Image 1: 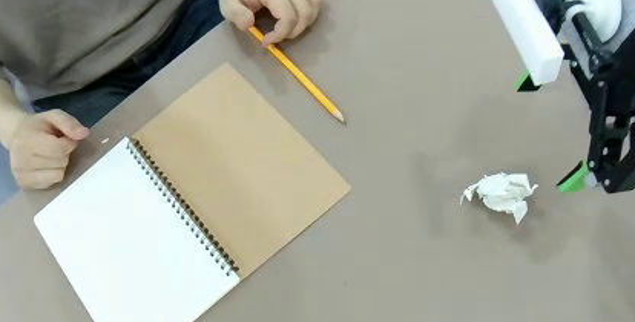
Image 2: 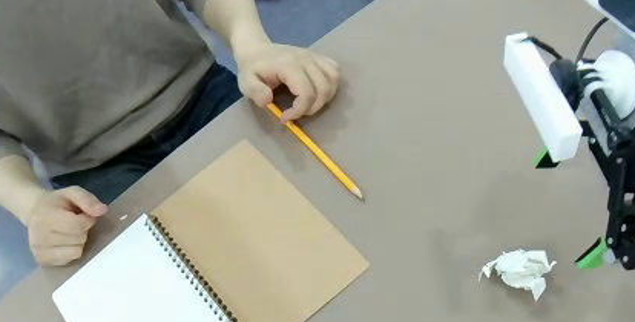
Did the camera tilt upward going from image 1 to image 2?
yes
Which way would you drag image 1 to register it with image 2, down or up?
down
